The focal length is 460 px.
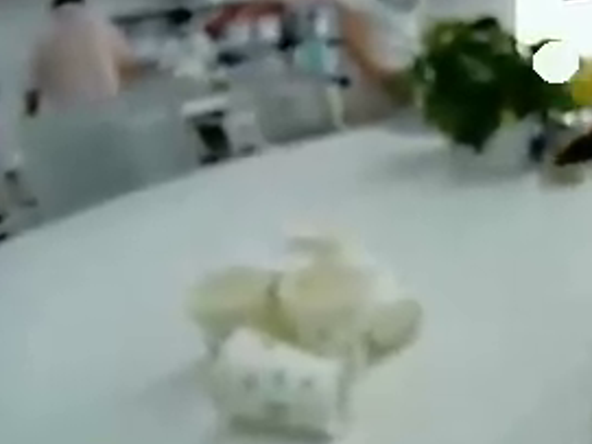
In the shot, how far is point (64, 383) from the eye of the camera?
0.425 metres

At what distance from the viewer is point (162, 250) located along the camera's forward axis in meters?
0.722

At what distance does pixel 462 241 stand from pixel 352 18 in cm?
120.9

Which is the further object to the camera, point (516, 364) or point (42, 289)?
point (42, 289)

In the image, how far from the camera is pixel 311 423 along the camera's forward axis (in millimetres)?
307

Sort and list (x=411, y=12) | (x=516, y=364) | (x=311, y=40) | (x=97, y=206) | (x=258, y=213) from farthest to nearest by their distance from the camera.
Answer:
(x=311, y=40)
(x=411, y=12)
(x=97, y=206)
(x=258, y=213)
(x=516, y=364)

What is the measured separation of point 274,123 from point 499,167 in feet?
6.952

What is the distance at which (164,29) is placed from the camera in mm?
4714

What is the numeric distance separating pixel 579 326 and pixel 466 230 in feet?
0.874

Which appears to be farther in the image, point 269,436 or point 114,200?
point 114,200

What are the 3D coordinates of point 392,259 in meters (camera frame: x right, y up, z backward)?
(0.121, -0.047, -0.578)

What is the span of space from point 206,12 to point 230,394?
5.302 m

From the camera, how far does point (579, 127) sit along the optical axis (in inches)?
29.34

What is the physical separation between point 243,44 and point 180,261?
15.917 ft

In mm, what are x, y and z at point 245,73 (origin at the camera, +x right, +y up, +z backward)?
(-324, 905, -2741)

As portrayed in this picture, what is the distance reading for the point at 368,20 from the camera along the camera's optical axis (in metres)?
1.519

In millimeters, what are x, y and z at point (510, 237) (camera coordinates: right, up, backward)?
(293, -17, -593)

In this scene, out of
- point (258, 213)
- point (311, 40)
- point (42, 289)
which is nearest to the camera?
point (42, 289)

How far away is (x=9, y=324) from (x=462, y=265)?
0.626 m

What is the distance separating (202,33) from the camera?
419.9 centimetres

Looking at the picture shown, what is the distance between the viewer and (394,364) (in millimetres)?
387

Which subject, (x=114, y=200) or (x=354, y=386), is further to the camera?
(x=114, y=200)

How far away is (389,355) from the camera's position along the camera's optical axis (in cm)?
39.8
